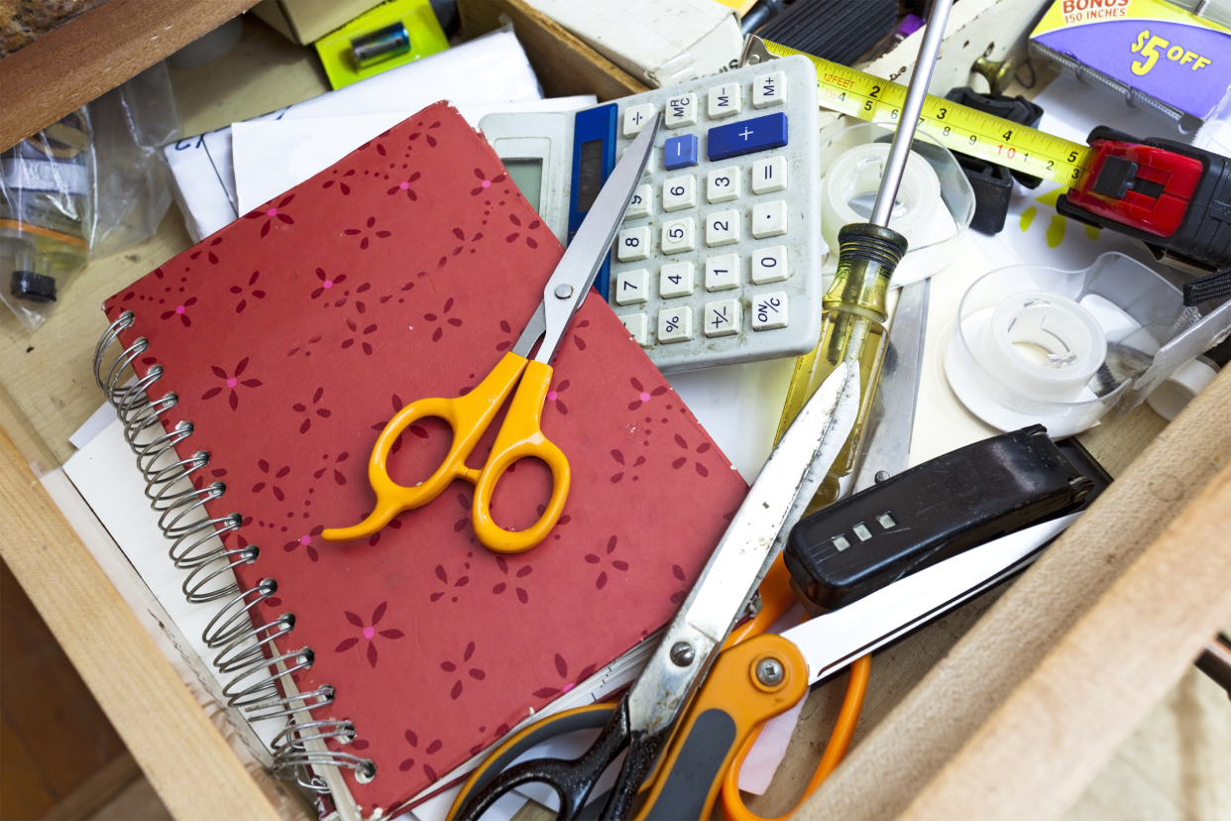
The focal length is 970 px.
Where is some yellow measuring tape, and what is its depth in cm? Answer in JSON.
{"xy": [948, 122], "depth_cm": 38.0}
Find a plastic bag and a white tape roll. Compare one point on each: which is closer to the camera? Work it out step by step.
Plastic bag: at (131, 159), depth ≈ 41.6 cm
White tape roll: at (906, 212), depth ≈ 37.5 cm
Comparison: 37.5 < 41.6
Closer: white tape roll
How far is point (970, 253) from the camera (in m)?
0.38
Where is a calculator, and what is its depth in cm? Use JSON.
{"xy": [695, 209], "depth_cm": 35.1}
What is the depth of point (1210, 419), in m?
0.26
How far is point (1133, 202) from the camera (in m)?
0.35
